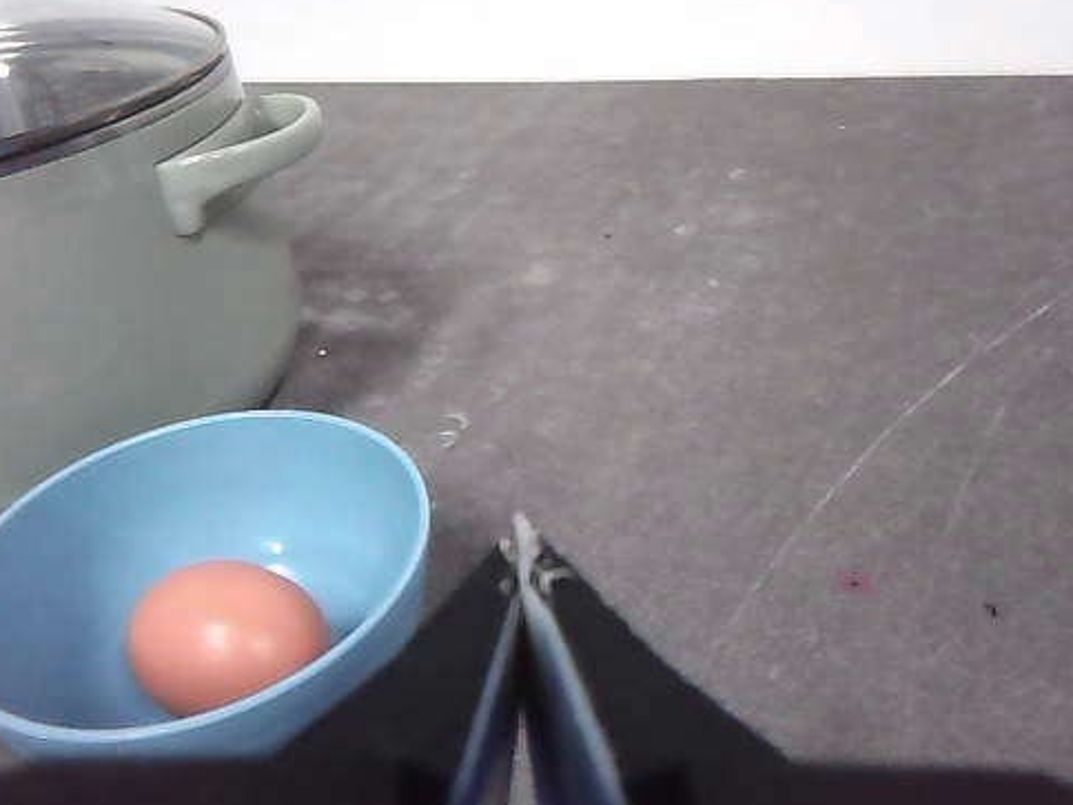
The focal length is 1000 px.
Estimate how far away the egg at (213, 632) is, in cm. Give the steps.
Actual size ≈ 4.8 cm
Edge pixels: (133, 673), (303, 587)
Size in the image = √((303 - 133)² + (673 - 587)²) = 191 px
Depth = focal length · actual size / size in the image = 1000 · 4.8 / 191 = 25.1 cm
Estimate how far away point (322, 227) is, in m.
0.573
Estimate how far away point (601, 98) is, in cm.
73.4
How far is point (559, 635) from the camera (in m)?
0.101
